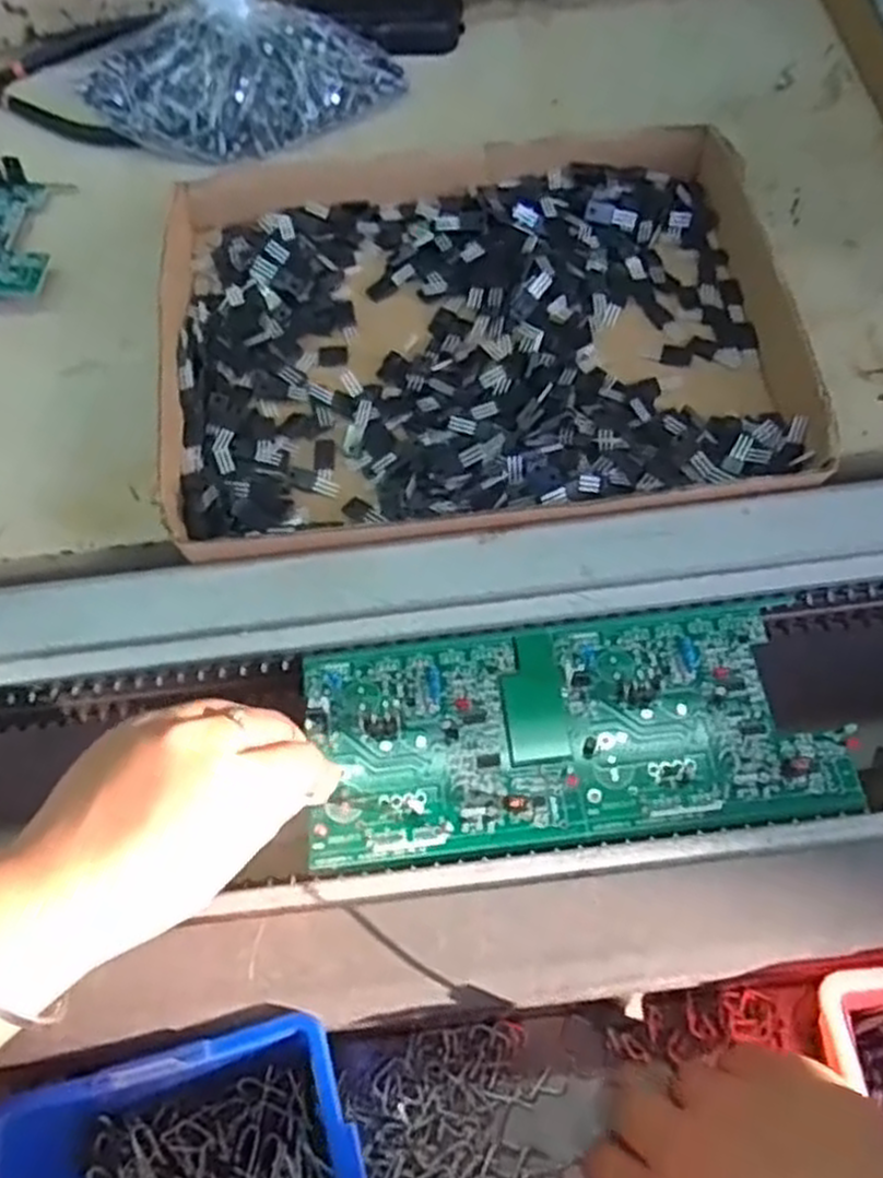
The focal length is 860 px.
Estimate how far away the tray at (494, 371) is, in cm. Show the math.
Endpoints: (159, 380), (794, 299)
Physical size ~ 33.2 cm
Size in the image = sqrt((794 - 159)**2 + (380 - 299)**2) = 640 px
Distance = focal length * physical size / size in the image = 860 * 33.2 / 640 = 44.6 cm
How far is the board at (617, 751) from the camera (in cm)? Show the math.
Endpoints: (309, 822), (852, 758)
Physical size ~ 22.8 cm
Size in the image = sqrt((852 - 309)**2 + (822 - 758)**2) = 547 px
Distance = focal length * physical size / size in the image = 860 * 22.8 / 547 = 35.8 cm
